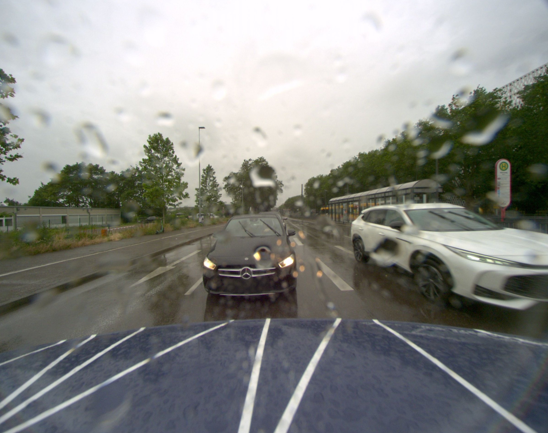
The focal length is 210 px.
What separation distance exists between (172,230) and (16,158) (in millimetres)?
11229

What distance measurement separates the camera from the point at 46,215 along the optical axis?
118 feet

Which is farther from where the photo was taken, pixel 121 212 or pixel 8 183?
pixel 121 212

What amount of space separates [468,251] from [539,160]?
1399 inches

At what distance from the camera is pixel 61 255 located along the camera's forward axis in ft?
26.7

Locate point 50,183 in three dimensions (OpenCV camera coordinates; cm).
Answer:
(-6052, -904, 5491)

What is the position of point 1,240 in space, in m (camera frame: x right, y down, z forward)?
(-21.15, 1.86, 15.70)

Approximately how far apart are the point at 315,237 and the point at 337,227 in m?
8.60

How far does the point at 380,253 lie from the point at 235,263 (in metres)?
3.34

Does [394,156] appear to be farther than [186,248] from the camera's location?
Yes

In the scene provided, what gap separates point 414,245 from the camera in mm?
3837

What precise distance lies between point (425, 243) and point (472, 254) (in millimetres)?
602

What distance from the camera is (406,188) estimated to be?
42.6 ft

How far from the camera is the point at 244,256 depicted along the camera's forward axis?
380 cm

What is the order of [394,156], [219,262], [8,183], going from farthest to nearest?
[394,156], [8,183], [219,262]

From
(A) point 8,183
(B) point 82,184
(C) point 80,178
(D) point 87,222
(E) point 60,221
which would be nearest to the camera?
(A) point 8,183

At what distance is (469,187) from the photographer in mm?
34993

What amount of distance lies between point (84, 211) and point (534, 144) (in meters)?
71.1

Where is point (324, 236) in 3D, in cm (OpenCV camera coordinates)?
(326, 131, 1378)

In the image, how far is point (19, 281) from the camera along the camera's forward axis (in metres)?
5.05

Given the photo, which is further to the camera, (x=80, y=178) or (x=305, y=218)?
(x=80, y=178)

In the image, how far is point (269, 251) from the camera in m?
3.96

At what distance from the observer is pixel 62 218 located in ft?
127
